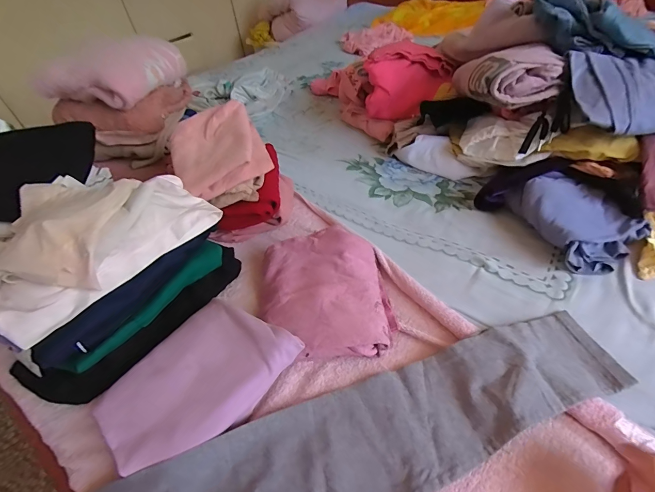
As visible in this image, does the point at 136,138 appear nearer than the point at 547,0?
No

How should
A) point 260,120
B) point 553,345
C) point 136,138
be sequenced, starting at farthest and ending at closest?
point 260,120 > point 136,138 > point 553,345

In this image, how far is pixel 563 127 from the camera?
24.65 inches

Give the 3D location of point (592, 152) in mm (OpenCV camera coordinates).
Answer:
(469, -166, 596)

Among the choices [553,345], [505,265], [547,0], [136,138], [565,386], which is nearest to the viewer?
[565,386]

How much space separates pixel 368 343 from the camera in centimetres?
42.4

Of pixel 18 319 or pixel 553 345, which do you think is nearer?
pixel 18 319

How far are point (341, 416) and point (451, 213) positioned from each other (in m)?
0.441

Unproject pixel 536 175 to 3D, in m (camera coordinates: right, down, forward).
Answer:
(0.391, -0.131, 0.629)

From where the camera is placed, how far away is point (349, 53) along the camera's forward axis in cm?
149.9

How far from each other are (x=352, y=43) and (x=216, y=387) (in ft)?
5.120

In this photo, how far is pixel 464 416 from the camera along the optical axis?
0.377 meters

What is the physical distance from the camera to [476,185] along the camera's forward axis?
0.715 meters

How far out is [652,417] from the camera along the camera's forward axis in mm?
378

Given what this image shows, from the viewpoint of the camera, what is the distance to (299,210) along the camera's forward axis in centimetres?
71.0

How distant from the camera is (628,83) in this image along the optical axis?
557 mm

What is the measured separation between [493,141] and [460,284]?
1.107 ft

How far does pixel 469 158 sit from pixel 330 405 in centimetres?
58.7

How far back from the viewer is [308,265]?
52.7 centimetres

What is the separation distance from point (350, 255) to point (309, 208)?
0.753 ft

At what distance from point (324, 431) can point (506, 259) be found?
399 millimetres

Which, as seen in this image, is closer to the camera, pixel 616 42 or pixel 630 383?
pixel 630 383

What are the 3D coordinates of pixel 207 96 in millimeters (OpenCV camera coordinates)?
(-434, -539, 1214)
